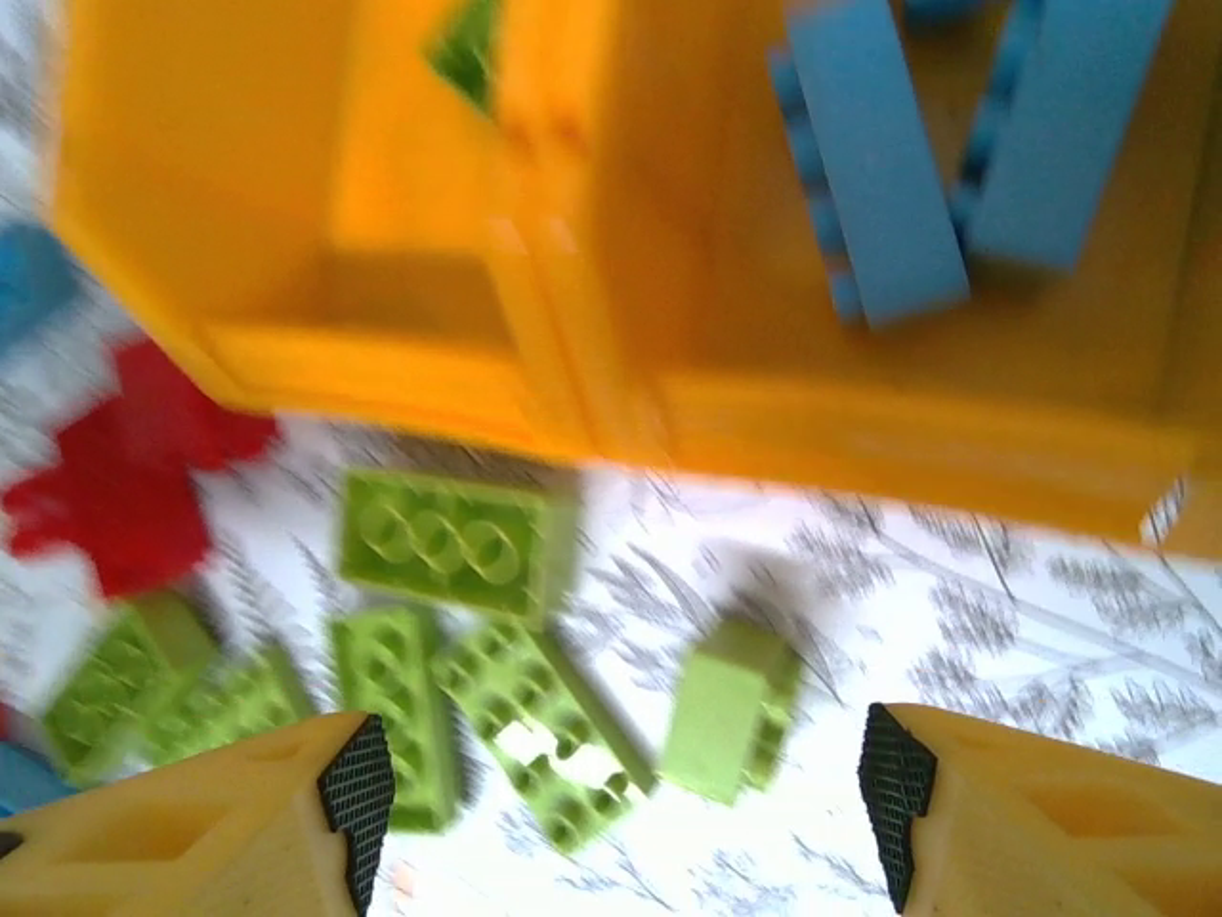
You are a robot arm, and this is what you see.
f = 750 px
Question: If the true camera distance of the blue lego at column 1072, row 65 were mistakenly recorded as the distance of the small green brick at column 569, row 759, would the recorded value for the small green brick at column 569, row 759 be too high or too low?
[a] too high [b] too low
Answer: [b]

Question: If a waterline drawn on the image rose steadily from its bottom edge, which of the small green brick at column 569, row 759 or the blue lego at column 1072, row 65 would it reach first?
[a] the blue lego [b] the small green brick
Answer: [b]

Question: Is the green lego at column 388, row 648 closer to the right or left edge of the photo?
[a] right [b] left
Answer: [b]

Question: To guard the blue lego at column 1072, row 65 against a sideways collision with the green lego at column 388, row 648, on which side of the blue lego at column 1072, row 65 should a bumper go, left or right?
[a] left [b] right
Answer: [a]

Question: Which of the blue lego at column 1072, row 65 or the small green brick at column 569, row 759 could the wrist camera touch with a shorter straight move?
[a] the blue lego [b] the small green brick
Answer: [a]

